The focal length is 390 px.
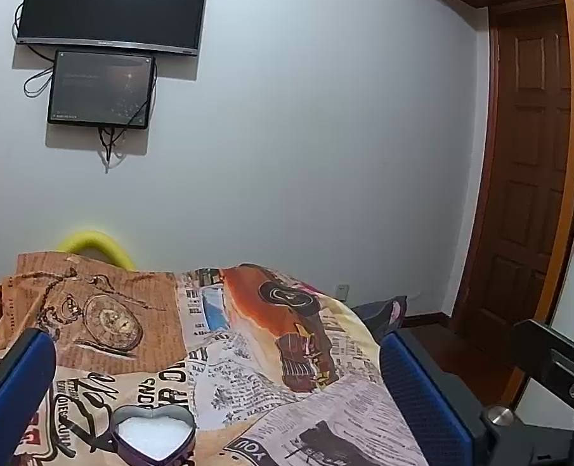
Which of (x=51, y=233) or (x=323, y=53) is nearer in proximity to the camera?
(x=51, y=233)

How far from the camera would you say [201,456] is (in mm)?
391

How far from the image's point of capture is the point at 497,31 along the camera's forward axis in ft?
6.25

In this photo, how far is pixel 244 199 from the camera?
1.67 meters

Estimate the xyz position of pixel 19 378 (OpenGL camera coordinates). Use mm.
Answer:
(-65, -38, -76)

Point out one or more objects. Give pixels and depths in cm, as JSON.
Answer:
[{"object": "purple heart-shaped tin", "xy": [155, 441], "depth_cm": 38.1}, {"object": "patterned bedspread", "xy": [281, 422], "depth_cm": 43.8}, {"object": "door", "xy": [528, 168], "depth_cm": 180.8}, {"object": "television", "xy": [113, 0], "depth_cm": 118.4}]

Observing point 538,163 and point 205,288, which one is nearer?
point 205,288

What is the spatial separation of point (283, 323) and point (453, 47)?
198.4 centimetres

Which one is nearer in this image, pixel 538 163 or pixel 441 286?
pixel 538 163

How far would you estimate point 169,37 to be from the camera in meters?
1.31

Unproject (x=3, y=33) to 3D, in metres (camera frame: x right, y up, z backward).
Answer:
(-1.081, 0.798, -1.083)

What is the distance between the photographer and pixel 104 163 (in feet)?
4.57

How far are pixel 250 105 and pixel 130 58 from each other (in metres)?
0.54

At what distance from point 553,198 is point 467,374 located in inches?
39.33

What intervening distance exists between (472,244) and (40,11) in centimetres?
248.5

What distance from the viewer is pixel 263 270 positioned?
103.6 centimetres

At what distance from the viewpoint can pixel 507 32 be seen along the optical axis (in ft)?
6.03

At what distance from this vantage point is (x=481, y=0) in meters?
1.87
